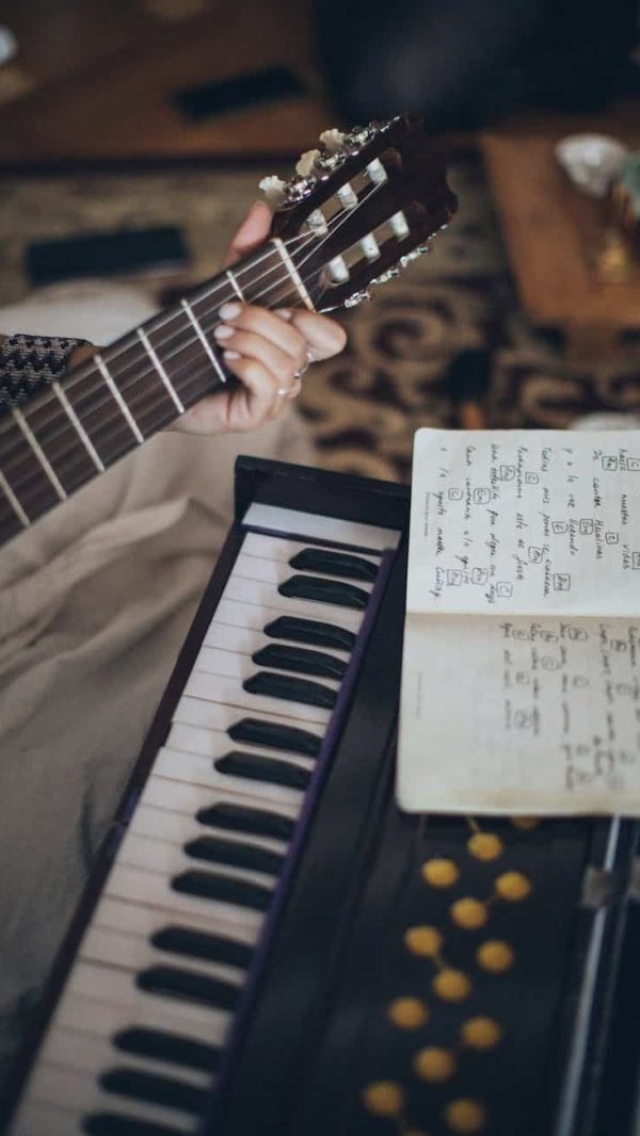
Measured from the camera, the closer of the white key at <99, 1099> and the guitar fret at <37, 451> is the white key.
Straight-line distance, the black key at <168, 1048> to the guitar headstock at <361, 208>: fifty centimetres.
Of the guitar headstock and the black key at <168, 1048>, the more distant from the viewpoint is the guitar headstock.
